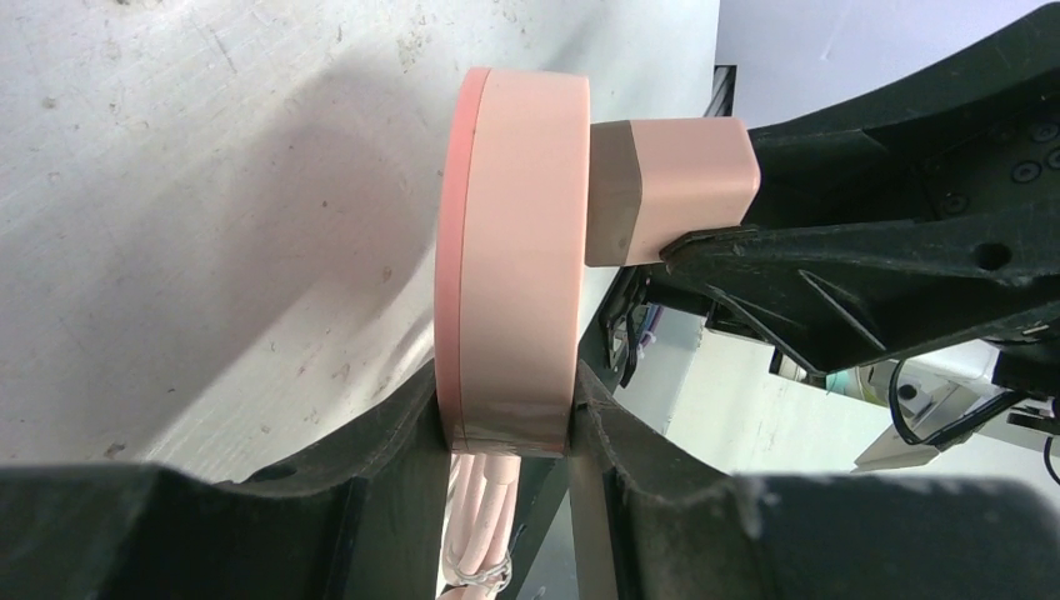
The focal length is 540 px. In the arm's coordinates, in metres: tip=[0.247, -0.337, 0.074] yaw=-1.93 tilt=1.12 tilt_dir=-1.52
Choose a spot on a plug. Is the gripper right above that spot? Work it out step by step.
Plug: at (670, 188)
Spot straight below the gripper: (336, 312)
Offset right in the picture ≈ 0.032 m
Offset up in the picture ≈ 0.046 m
Picture right, in the arm's axes = (cos(yaw), sin(yaw)) = (cos(-1.93), sin(-1.93)) = (-0.352, -0.936)
Picture up, in the arm's axes = (-sin(yaw), cos(yaw)) = (0.936, -0.352)
Move = offset right × picture right + offset up × picture up = 0.032 × (-0.352, -0.936) + 0.046 × (0.936, -0.352) = (0.032, -0.046) m
Target = tip + move = (0.247, -0.337) + (0.032, -0.046) = (0.279, -0.383) m
Length of the move = √(0.032² + (-0.046)²) = 0.056 m
Lined up (within 0.02 m)? 0.056 ≥ 0.02, so no
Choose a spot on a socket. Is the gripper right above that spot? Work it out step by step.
Socket: at (515, 264)
Spot straight below the gripper: (336, 312)
Offset right in the picture ≈ -0.024 m (as if seen from straight overhead; perspective puts the point's pixel right of the landing spot)
Offset up in the picture ≈ 0.045 m
Picture right, in the arm's axes = (cos(yaw), sin(yaw)) = (cos(-1.93), sin(-1.93)) = (-0.352, -0.936)
Picture up, in the arm's axes = (-sin(yaw), cos(yaw)) = (0.936, -0.352)
Move = offset right × picture right + offset up × picture up = -0.024 × (-0.352, -0.936) + 0.045 × (0.936, -0.352) = (0.051, 0.007) m
Target = tip + move = (0.247, -0.337) + (0.051, 0.007) = (0.298, -0.330) m
Length of the move = √(0.051² + 0.007²) = 0.051 m
Lined up (within 0.02 m)? 0.051 ≥ 0.02, so no
